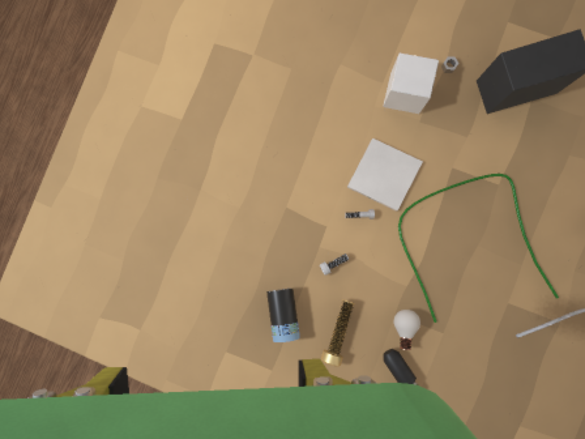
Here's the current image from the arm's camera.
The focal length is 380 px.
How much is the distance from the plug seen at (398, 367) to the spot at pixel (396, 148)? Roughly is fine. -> 27 centimeters.
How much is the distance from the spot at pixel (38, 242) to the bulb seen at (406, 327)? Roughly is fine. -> 49 centimeters.
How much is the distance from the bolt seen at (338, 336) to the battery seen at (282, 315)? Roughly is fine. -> 7 centimeters.
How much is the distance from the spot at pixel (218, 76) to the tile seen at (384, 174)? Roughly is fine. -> 25 centimeters.
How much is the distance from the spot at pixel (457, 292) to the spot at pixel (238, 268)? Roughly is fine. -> 27 centimeters.
